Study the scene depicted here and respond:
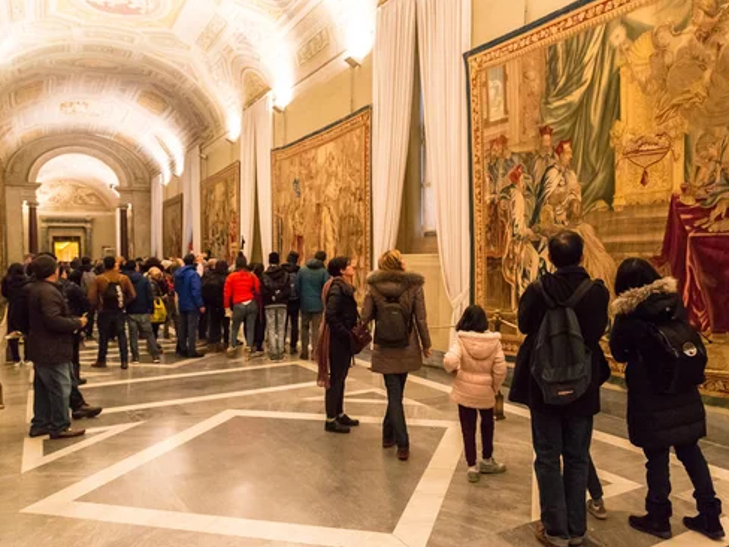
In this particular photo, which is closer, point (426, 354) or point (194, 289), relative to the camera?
point (426, 354)

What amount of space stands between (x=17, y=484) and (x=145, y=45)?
15.5 m

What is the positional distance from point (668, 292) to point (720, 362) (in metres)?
2.58

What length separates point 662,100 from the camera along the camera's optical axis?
5.53 meters

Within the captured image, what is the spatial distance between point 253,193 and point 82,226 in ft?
84.1

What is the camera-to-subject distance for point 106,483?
444cm

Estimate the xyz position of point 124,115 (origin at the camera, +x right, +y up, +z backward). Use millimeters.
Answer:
(-9768, 6435, -24894)

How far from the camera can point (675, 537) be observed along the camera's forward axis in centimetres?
339

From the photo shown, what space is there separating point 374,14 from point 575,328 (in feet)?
29.3

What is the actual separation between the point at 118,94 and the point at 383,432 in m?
20.9

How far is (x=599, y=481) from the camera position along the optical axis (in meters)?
3.93

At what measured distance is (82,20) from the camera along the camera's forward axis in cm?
1583

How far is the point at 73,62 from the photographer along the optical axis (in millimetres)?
18789

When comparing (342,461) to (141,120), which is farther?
(141,120)

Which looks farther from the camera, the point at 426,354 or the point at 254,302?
the point at 254,302

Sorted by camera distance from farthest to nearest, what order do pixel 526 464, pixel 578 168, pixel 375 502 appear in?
1. pixel 578 168
2. pixel 526 464
3. pixel 375 502

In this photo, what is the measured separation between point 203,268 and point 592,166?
333 inches

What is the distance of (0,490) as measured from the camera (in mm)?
4352

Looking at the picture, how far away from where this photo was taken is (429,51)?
8818mm

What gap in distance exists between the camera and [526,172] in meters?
7.18

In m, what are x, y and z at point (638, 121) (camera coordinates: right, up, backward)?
(2.69, 1.49, -5.76)

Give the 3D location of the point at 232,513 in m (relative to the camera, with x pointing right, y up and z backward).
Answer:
(-0.84, -1.53, -3.86)

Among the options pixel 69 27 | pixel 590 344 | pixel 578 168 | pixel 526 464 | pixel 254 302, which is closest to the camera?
pixel 590 344
